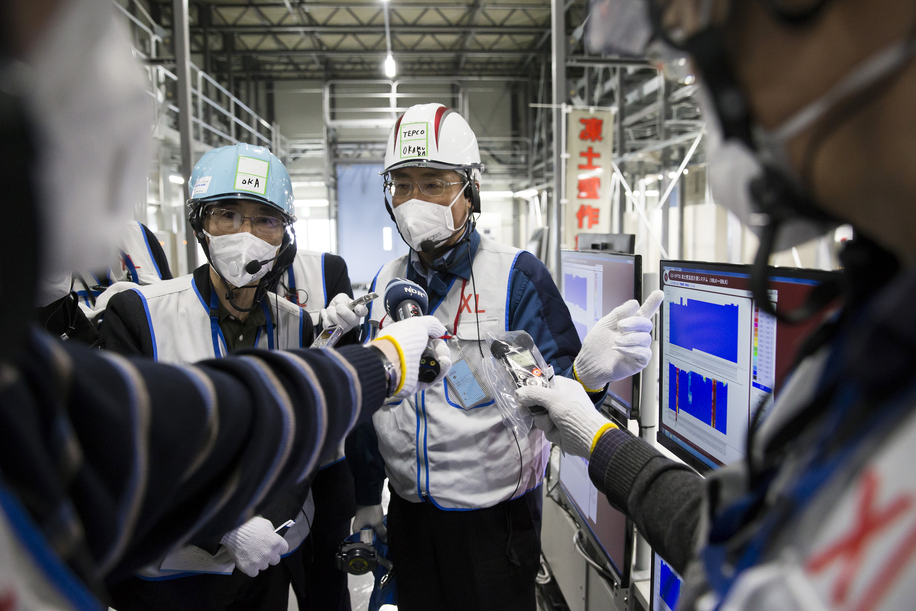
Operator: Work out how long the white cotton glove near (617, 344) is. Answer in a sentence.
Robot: It comes to about 24 cm.
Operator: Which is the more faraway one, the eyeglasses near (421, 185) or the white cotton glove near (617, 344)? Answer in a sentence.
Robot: The eyeglasses is further.
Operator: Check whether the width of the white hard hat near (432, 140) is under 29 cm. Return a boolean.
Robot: True
